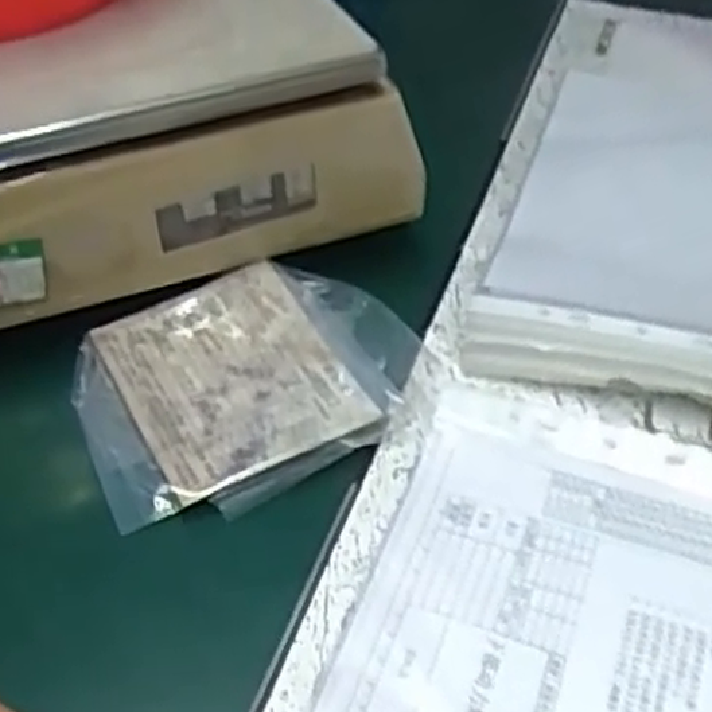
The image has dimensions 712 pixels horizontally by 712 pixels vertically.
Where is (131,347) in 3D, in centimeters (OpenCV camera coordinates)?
(-9.9, -0.3, 44.9)

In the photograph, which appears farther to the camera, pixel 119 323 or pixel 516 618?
pixel 119 323

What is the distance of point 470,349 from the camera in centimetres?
45.9

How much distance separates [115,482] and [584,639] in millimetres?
186

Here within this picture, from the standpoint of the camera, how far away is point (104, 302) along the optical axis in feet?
1.500

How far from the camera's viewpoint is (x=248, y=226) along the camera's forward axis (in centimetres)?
46.8

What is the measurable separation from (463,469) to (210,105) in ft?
0.585

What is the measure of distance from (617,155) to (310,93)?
0.608ft

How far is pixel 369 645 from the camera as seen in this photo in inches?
13.95

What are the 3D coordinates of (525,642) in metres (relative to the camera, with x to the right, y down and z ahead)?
(0.057, 0.099, 0.361)

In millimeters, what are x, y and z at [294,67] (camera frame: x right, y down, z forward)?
(-27, -118, 438)

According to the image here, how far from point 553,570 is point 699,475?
74 millimetres

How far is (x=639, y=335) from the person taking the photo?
0.439m

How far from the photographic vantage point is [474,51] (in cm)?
89.7

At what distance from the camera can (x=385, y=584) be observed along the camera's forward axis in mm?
377

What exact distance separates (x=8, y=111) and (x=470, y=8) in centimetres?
57.2

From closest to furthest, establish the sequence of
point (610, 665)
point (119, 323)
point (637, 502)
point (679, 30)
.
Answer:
1. point (610, 665)
2. point (637, 502)
3. point (119, 323)
4. point (679, 30)

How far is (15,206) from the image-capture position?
408mm

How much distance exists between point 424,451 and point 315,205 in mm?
126

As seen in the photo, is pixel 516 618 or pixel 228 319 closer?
pixel 516 618

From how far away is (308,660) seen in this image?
35.8cm

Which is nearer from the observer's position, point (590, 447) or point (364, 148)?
point (590, 447)

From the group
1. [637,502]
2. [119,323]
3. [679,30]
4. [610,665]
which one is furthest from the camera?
[679,30]
